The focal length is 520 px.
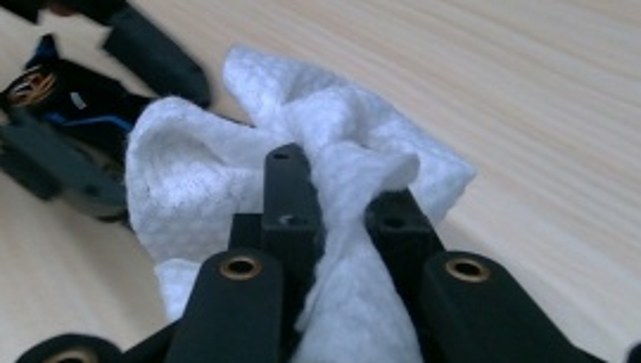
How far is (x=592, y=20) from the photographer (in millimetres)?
249

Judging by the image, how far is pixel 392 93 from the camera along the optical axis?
0.23 m

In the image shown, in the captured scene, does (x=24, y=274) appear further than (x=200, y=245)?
Yes

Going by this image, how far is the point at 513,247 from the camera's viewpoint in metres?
0.18

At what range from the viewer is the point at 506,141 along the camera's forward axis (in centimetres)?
21.1

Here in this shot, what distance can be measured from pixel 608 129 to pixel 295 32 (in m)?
0.15

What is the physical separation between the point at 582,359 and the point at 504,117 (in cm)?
17.4

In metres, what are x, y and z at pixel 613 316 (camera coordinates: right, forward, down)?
(0.087, 0.165, 0.040)

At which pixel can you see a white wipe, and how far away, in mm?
(354,183), 91 mm

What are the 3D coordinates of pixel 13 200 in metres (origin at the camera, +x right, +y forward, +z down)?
(-0.136, 0.217, 0.009)

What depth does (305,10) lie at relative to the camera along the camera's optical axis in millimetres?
280

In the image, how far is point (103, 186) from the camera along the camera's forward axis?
14.0 cm

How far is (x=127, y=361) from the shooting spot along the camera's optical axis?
0.190 feet

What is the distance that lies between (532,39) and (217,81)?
151mm

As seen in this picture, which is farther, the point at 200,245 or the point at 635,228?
the point at 635,228

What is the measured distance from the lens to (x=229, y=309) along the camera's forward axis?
6.1 centimetres

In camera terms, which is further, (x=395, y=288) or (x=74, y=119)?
(x=74, y=119)

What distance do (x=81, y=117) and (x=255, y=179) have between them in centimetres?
7.6
